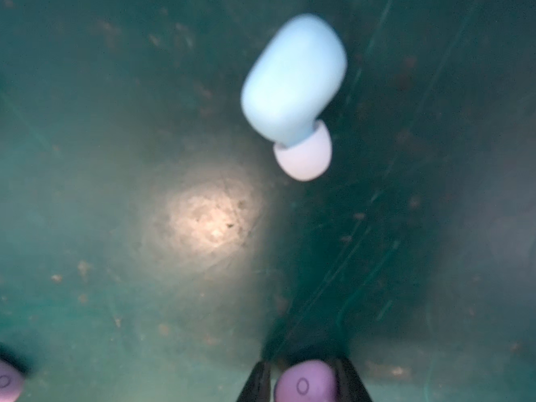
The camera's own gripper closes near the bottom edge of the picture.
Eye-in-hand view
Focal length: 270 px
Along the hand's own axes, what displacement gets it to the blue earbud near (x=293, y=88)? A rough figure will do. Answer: Left: 1 cm / up: 9 cm / back: 1 cm
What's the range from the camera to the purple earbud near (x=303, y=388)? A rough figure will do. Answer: Around 8 cm
